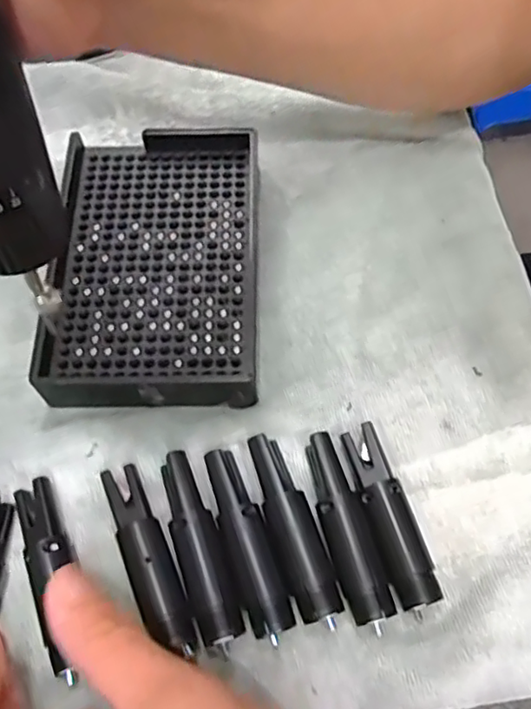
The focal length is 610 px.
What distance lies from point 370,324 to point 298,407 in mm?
52

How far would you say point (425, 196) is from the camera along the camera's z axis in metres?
0.31

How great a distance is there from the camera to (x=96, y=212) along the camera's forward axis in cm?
29.8

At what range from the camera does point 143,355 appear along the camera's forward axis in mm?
260

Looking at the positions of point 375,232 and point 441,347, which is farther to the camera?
point 375,232

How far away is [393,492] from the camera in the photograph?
0.23m

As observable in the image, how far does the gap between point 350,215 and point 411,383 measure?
0.09 meters

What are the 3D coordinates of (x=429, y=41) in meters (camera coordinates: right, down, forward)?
(0.064, -0.119, 0.249)

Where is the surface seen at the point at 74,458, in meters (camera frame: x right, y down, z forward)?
(-0.077, 0.042, 0.244)

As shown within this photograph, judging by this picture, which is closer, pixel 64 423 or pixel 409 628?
pixel 409 628

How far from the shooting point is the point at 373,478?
0.751 feet

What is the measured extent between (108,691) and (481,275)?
234 mm

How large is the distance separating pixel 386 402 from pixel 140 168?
166mm

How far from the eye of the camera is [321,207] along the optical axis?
312 millimetres

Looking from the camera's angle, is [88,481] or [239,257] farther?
[239,257]

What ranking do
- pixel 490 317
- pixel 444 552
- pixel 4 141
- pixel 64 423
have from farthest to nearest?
pixel 490 317
pixel 64 423
pixel 444 552
pixel 4 141

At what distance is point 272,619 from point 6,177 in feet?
0.52

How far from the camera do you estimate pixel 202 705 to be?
0.16 metres

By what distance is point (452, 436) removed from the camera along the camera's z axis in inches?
9.87

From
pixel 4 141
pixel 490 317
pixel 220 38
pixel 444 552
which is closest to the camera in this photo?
pixel 4 141

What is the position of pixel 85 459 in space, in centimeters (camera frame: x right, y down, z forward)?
(-7.2, 4.3, 24.4)

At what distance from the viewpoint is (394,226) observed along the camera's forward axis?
0.999 feet

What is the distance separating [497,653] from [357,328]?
0.467 feet
